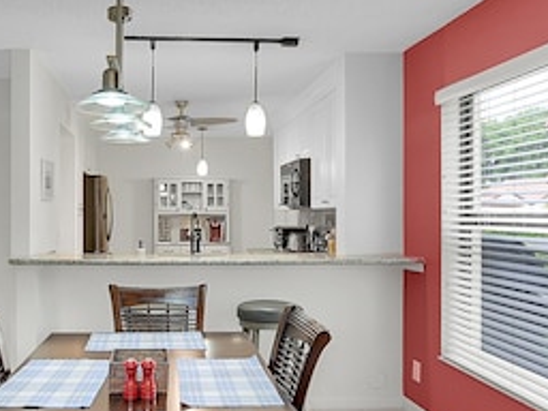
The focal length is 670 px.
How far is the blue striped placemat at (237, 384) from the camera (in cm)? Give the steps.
Endpoints: (178, 385), (275, 383)
Real size ≈ 31.3 cm
Size in pixels = √((275 - 178)² + (385 - 383)²) = 97 px
Distance from the camera = focal length × real size / size in pixels = 670 × 31.3 / 97 = 216.2 cm
